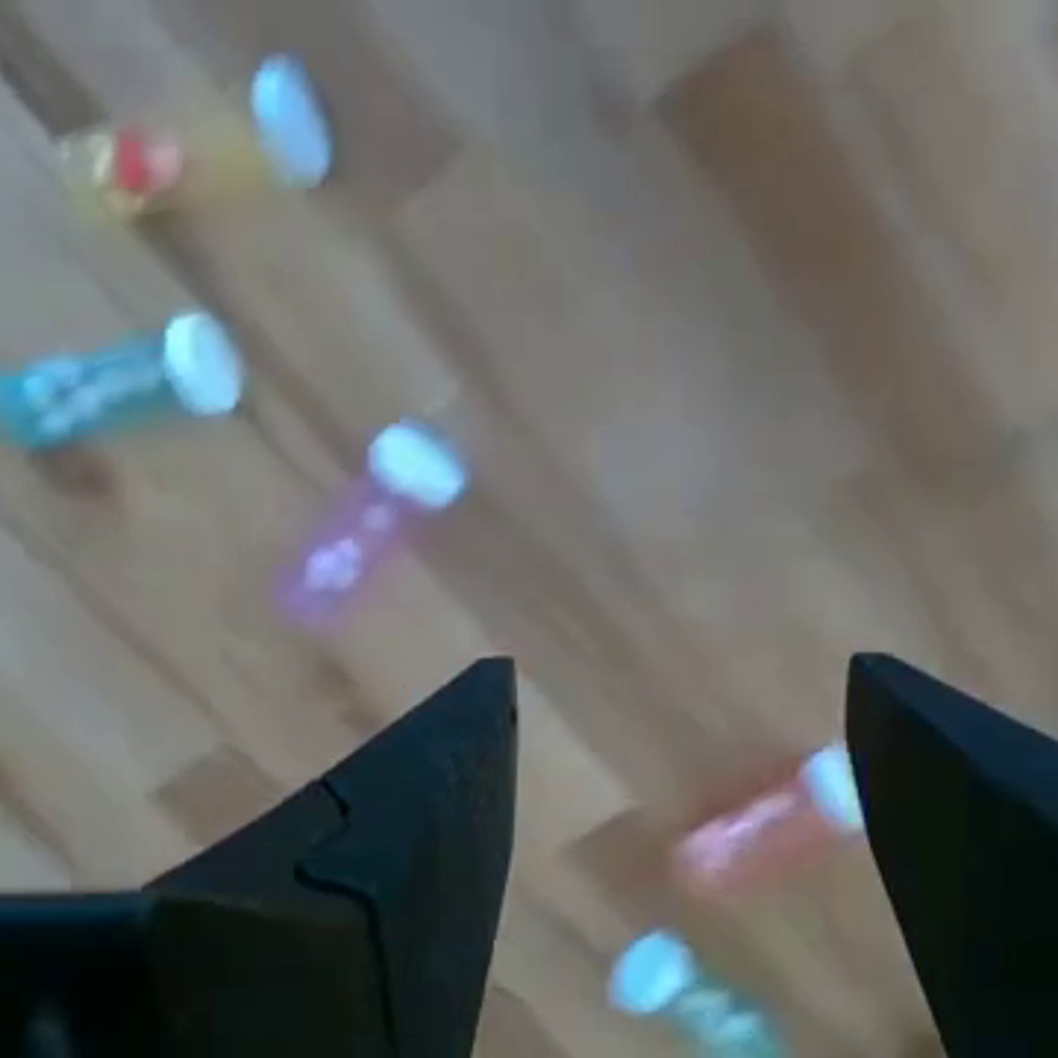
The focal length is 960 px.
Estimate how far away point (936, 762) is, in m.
0.084
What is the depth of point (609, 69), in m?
0.241
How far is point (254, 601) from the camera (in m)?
0.295
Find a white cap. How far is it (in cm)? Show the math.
Position in the image: (198, 351)
Edges: (204, 312), (204, 415)
Size in the image = 415 - 312 = 103 px
Actual size ≈ 2.8 cm
Depth = focal length · actual size / size in the image = 960 · 2.8 / 103 = 26.1 cm
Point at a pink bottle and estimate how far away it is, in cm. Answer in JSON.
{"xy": [800, 818], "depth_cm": 33.5}
